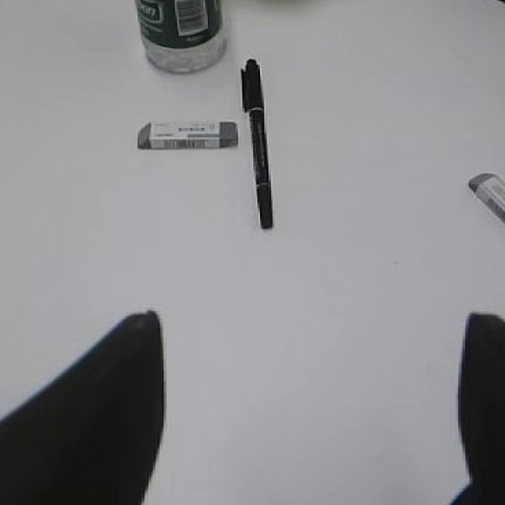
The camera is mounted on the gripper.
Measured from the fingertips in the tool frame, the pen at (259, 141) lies 0.028 metres to the left, 0.058 metres down and 0.321 metres forward.
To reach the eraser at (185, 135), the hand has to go left.
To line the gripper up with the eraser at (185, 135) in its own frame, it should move 0.076 metres to the left and 0.055 metres down.
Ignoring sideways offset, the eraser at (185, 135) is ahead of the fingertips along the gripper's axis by 0.323 metres.
